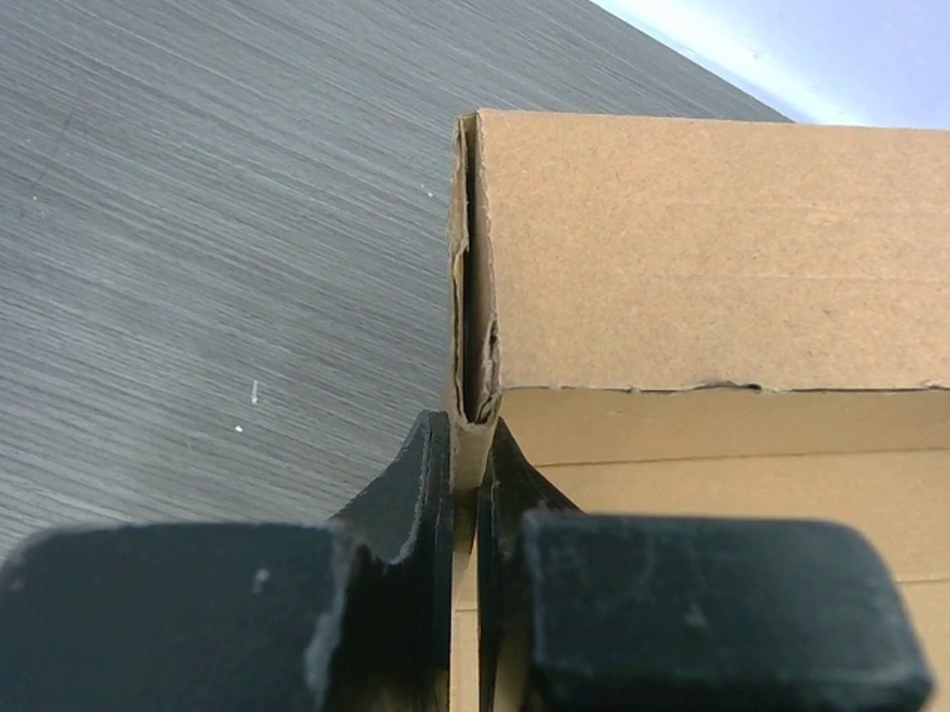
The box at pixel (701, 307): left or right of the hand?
right
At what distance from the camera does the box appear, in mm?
87
